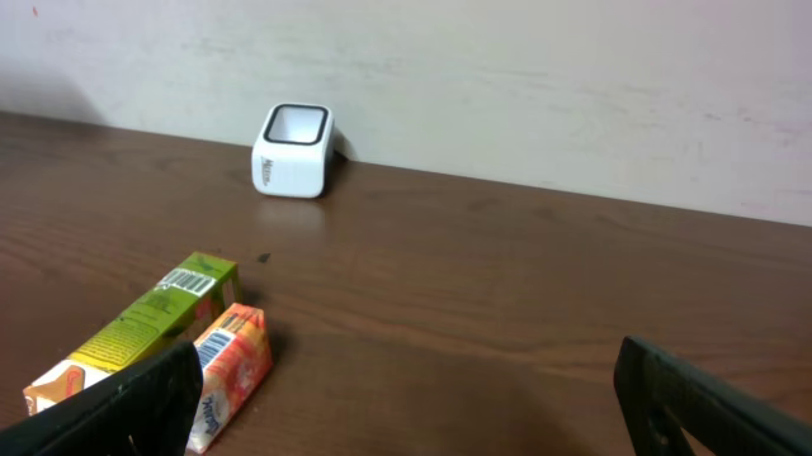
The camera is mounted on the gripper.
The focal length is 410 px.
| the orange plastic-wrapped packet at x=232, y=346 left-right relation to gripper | Left |
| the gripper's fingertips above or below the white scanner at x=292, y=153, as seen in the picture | Below |
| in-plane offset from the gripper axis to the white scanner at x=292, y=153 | Left 132 mm, down 52 mm |
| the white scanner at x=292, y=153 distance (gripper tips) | 427 mm |
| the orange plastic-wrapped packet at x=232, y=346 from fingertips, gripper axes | Left 100 mm, down 94 mm, forward 118 mm |
